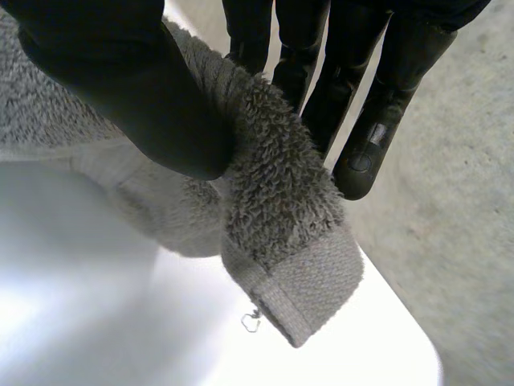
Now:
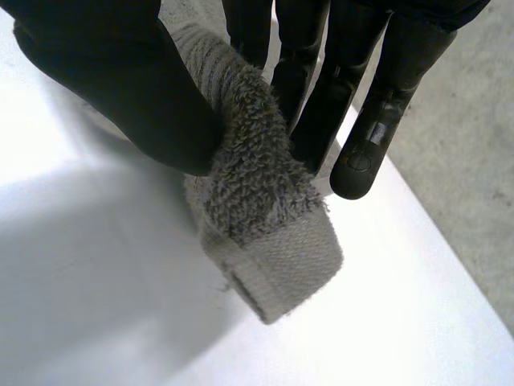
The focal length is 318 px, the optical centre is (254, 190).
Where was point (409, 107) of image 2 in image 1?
hidden
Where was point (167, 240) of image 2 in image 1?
[132, 311]
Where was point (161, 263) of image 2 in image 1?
[128, 327]
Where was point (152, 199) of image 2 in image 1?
[122, 286]
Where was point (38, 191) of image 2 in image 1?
[57, 295]
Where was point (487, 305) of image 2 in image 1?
[412, 320]
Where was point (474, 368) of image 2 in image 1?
[380, 374]
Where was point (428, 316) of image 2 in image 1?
[340, 338]
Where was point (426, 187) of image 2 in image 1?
[358, 226]
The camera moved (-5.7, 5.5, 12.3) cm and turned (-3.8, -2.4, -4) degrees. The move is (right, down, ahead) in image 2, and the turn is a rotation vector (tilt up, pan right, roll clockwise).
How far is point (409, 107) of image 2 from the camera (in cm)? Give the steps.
Same point in image 1: hidden, so can't triangulate
Depth ~ 55.3 cm
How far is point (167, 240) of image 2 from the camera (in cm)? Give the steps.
Same point in image 1: (132, 311)
Lens distortion: small
With the camera's turn undone = (132, 311) rotated by (3.8, 2.4, 4) degrees = (142, 278)
Disparity in y = 278 - 240 = 38 px
Pixels from centre = 278 - 190 = 88 px
Depth = (focal length * move down - pixels from centre * move ahead) / disparity = (318 * 5.5 - 88 * 12.3) / 38 = (1749 - 1082.4) / 38 = 666.6 / 38 = 17.5 cm
